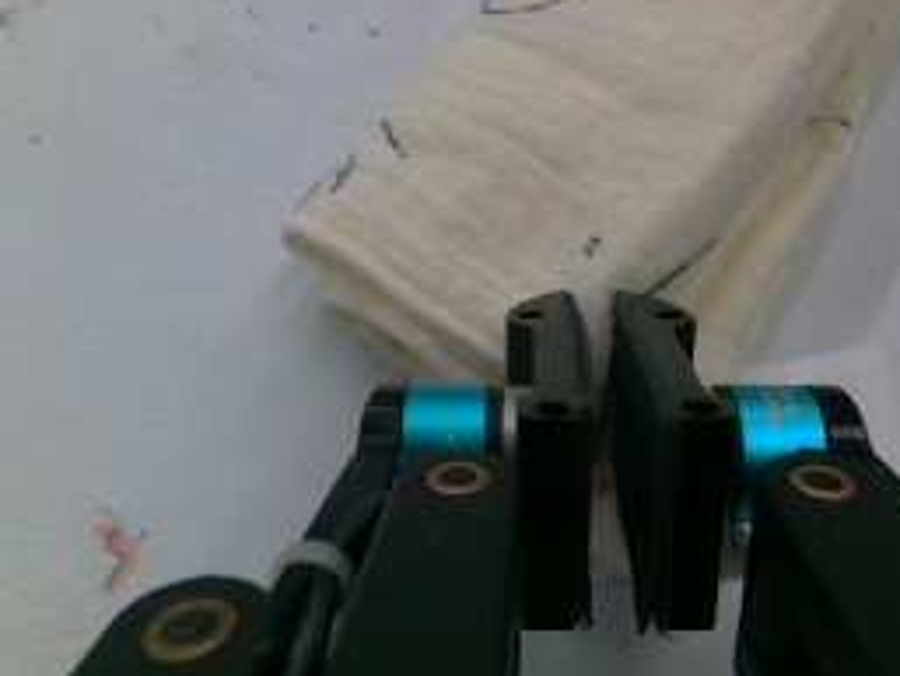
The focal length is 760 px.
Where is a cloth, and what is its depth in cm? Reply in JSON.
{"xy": [607, 155], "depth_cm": 12.3}
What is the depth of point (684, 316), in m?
0.097
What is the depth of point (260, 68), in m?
0.169
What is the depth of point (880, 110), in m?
0.164
